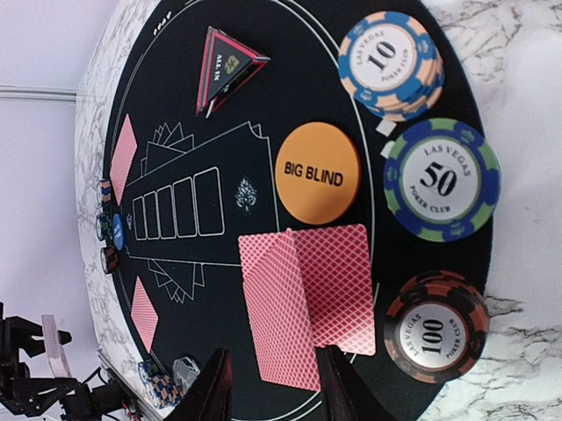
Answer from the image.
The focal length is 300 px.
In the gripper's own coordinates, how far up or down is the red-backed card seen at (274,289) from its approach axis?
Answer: 2.5 centimetres down
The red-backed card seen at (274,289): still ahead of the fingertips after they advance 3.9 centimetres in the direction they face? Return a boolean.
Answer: true
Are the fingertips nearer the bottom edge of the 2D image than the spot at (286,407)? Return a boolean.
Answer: false
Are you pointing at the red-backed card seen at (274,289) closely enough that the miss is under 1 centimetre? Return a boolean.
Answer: false
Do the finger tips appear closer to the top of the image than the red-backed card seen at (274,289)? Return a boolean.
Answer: false
